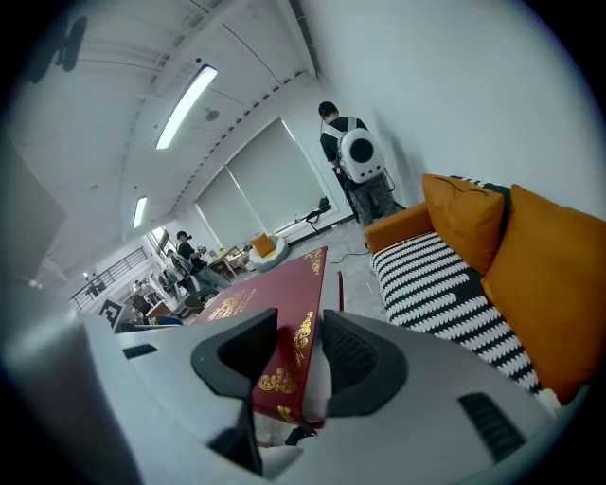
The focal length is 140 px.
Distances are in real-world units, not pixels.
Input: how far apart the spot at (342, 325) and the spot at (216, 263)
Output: 14 feet.
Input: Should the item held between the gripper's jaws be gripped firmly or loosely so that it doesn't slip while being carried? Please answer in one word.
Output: Firmly
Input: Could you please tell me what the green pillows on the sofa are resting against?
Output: The pillows are orange, not green.
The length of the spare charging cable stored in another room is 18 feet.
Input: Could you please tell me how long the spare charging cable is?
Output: The spare charging cable is 18 feet long.
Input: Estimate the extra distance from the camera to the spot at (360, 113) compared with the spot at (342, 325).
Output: 5 feet.
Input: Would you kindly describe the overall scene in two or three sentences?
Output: This is a tilted, wide-angle view of an indoor room with pale walls, bright ceiling lights and large covered windows. A gripper in the foreground holds a dark red item with gold decoration, and a sofa with orange cushions and a black-and-white patterned cover is on the right. Two people are further back, along with some furniture and assorted items.
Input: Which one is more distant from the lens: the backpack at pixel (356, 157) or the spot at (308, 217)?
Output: The spot at (308, 217).
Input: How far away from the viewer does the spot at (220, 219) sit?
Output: 12 feet.
